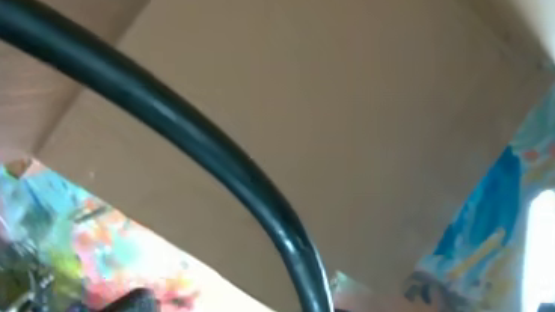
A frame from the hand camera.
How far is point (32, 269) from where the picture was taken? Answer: Roughly 2.321 m.
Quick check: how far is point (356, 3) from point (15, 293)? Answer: About 1.985 m, straight-line.
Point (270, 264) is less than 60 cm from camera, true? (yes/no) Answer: No
